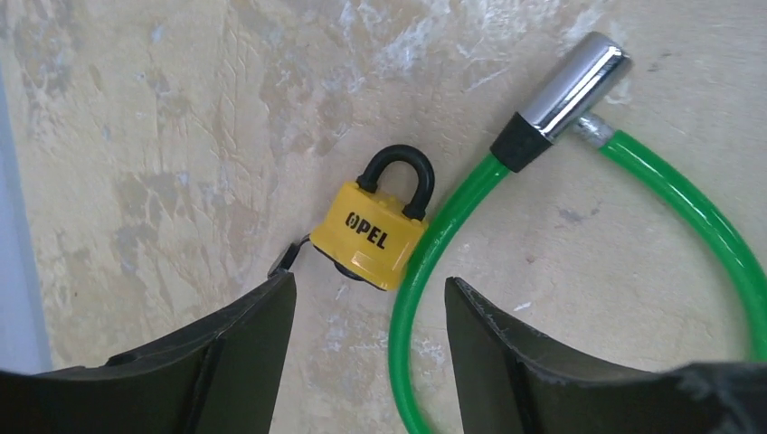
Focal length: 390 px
<question>How far ahead, along the approach direction, is the yellow padlock from the gripper fingers? No need to be exact.</question>
<answer>33 mm</answer>
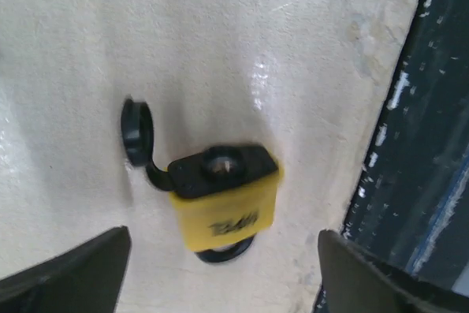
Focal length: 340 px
<question>How far ahead, along the approach direction, is the smaller yellow padlock at x=219, y=181 from the gripper fingers? No need to be exact.</question>
<answer>16 mm</answer>
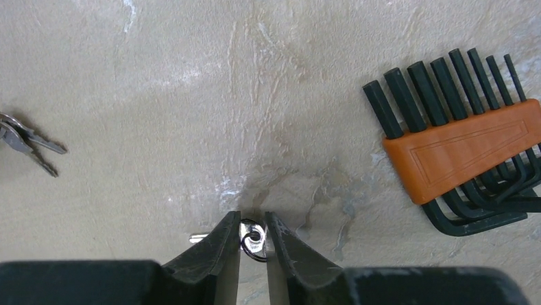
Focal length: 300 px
<question>How far ahead, along the approach direction, is the key at x=5, y=118 from the gripper fingers? No need to be exact.</question>
<answer>47 mm</answer>
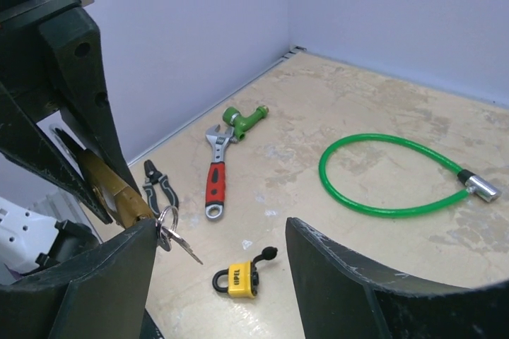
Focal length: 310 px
<question>How far ahead, along the approach direction, is the small yellow padlock from the gripper fingers? No need to be exact.</question>
<answer>115 mm</answer>
